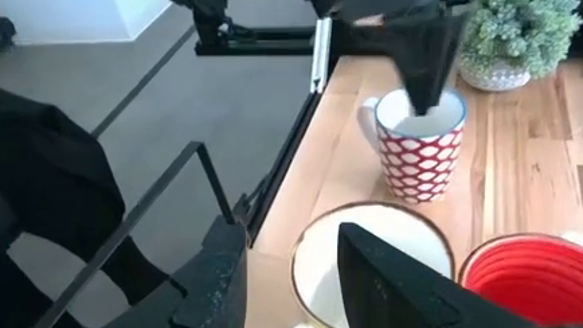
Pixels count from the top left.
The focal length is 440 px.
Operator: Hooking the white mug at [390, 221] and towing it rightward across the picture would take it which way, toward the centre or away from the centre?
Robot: away from the centre
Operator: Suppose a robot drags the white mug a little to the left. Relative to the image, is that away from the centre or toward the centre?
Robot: toward the centre
